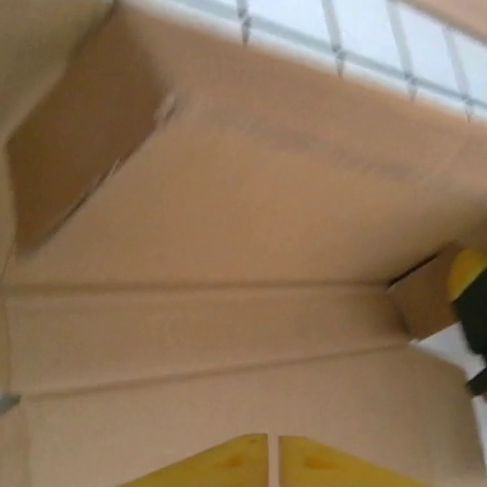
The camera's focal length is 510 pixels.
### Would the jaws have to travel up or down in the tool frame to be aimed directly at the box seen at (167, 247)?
down

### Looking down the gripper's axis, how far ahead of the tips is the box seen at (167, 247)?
0.148 m

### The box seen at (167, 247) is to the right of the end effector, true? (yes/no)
no

